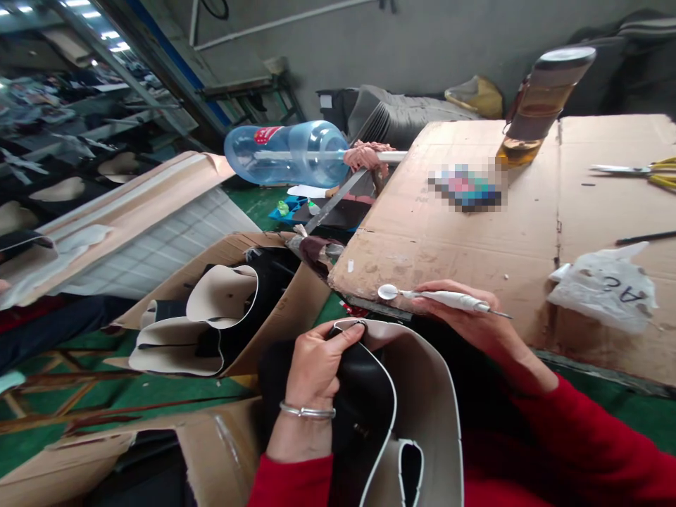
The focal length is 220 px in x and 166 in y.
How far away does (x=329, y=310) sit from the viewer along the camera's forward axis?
41.66 inches

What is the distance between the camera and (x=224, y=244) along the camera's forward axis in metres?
1.081

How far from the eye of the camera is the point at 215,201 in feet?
3.631

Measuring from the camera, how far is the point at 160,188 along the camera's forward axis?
1.112 meters

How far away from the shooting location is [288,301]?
0.759 meters

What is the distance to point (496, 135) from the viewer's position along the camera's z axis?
0.506 m

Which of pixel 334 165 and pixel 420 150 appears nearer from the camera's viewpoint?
pixel 420 150

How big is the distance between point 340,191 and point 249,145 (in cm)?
45.4

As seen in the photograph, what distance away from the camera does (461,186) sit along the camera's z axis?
0.430 meters

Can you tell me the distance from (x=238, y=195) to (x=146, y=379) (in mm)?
1743

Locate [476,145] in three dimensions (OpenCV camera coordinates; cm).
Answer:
(34.5, -35.9, 50.7)

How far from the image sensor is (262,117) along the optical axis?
1.800 meters

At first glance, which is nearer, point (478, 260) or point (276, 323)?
point (478, 260)

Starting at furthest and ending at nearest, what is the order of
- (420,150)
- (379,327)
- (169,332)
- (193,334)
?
(193,334) → (169,332) → (420,150) → (379,327)

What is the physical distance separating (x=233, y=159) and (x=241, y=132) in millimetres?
114

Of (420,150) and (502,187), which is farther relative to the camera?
(420,150)

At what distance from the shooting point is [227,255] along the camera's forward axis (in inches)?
43.68

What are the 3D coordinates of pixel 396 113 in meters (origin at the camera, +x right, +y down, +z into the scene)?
(0.230, -0.724, 0.826)

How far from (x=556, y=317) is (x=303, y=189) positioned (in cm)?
157.0

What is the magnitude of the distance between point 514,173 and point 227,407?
907 millimetres

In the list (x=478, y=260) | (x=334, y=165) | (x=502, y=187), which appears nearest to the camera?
(x=478, y=260)

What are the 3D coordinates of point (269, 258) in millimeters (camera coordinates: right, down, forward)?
(-315, 34, 1080)

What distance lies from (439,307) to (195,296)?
79.1 cm
